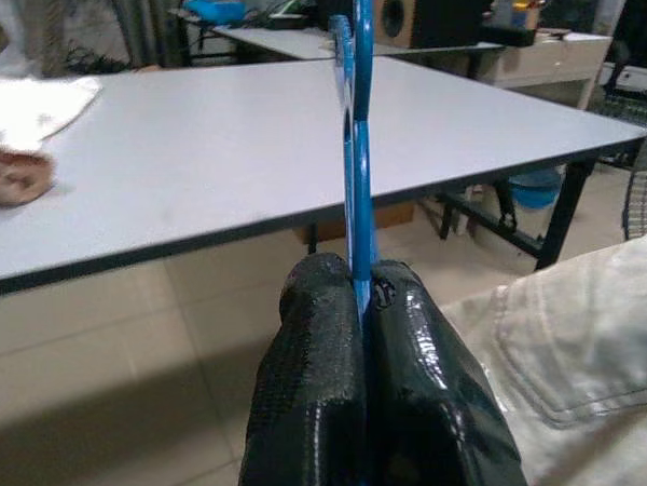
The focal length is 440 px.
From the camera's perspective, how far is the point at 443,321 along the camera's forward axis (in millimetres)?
70

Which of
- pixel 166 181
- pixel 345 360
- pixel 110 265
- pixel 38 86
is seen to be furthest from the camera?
pixel 38 86

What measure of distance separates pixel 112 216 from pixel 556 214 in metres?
0.687

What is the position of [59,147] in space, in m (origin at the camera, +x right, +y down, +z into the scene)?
(-0.312, -0.113, 0.514)

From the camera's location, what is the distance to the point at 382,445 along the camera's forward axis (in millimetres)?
63

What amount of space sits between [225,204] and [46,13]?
1.263 meters

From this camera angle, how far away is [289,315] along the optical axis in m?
0.074

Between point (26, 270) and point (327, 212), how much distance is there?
243mm

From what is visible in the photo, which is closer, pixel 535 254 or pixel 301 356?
pixel 301 356

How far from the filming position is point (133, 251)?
0.331m

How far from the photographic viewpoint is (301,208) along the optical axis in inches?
15.87

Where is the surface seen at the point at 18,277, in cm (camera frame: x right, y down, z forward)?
(-20.7, 2.3, 29.5)

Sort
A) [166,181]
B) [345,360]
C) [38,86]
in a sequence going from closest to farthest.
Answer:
[345,360]
[166,181]
[38,86]

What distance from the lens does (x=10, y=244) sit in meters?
0.336

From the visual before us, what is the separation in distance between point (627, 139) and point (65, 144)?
732 millimetres

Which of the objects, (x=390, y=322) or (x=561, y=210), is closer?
(x=390, y=322)

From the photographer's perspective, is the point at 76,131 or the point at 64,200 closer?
the point at 64,200

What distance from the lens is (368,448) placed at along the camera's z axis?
6.2 centimetres

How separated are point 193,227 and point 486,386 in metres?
0.343

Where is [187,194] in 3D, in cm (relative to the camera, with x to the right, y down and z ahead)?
(-13.3, -4.6, 42.5)

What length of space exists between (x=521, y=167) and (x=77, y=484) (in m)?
0.935

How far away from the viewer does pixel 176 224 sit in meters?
0.381

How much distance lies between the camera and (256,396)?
0.062 meters
